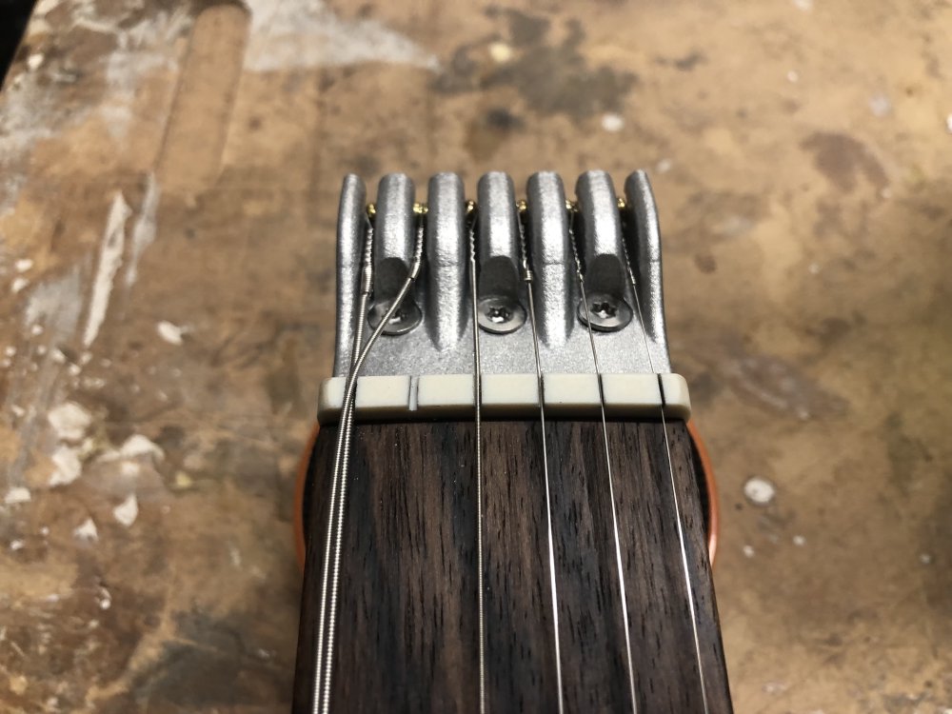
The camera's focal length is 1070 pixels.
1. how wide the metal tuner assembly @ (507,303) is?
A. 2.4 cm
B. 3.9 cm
B
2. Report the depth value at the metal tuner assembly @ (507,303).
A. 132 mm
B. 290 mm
A
